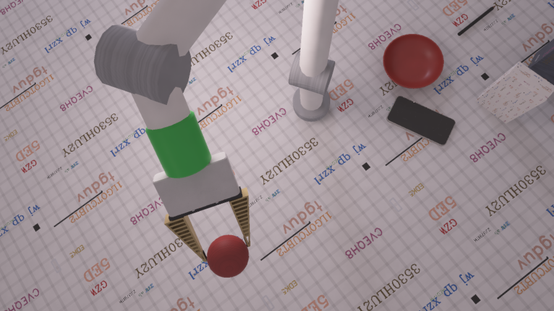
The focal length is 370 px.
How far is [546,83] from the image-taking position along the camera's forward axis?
30.78 inches

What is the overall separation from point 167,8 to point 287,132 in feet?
1.99

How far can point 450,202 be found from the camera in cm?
90.4

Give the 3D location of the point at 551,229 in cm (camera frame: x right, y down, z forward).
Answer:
(64.3, 17.3, 87.2)

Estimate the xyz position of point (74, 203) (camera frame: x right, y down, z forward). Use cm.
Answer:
(-53.4, 12.6, 98.4)

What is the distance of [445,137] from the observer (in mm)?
930

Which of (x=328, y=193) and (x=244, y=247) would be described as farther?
(x=328, y=193)

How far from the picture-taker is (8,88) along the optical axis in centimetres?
107.3

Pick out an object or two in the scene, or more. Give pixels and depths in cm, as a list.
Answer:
- bowl (413,61): 98.3 cm
- box (515,93): 82.2 cm
- phone (421,120): 94.4 cm
- pencil (476,20): 98.7 cm

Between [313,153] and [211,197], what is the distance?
49.1 centimetres

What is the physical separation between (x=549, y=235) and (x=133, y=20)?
1221 millimetres

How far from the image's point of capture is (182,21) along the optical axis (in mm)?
398

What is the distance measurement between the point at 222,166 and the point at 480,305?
72.4 cm

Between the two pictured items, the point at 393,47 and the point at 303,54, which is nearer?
the point at 303,54

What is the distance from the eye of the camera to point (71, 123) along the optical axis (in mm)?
1033

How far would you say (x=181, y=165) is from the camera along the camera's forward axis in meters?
0.46

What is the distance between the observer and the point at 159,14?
0.40 metres

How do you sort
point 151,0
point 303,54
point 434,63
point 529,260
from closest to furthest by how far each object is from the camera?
point 303,54 → point 529,260 → point 434,63 → point 151,0
